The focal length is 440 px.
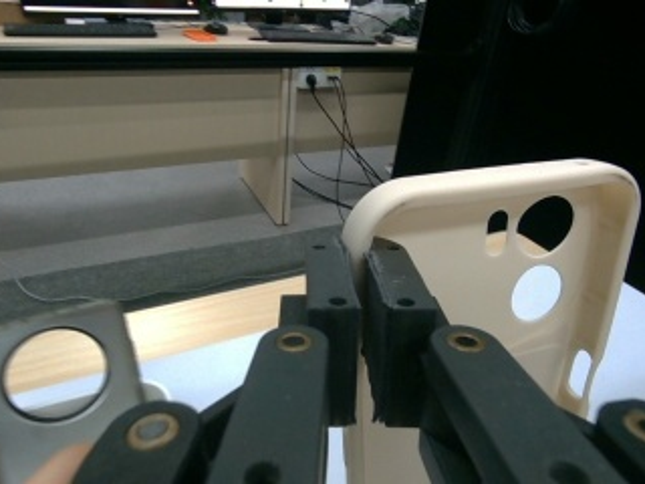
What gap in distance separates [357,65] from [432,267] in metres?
1.198

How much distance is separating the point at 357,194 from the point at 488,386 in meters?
2.194

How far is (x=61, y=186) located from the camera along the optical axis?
6.982 feet

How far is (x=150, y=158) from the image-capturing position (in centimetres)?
157.6

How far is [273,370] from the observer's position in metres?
0.065

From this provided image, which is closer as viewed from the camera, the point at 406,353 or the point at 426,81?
the point at 406,353

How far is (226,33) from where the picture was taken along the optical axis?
5.190ft

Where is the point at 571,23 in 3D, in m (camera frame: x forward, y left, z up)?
(1.089, -0.618, 0.544)

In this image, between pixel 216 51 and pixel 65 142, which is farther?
pixel 65 142

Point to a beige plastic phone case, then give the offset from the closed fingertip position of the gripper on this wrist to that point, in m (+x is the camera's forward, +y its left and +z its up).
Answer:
[504, 293], offset (0.060, -0.064, -0.013)

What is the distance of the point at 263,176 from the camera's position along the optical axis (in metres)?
1.994

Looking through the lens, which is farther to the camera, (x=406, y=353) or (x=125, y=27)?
(x=125, y=27)

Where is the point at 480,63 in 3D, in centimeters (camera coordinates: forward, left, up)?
(132.4, -47.7, 53.9)

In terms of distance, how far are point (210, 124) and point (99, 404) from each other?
1.470 m

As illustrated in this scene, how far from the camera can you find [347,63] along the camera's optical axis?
1214mm

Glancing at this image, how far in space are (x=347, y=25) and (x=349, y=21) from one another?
18 millimetres

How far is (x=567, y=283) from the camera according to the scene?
18.8 cm

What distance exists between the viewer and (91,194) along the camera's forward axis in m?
2.087
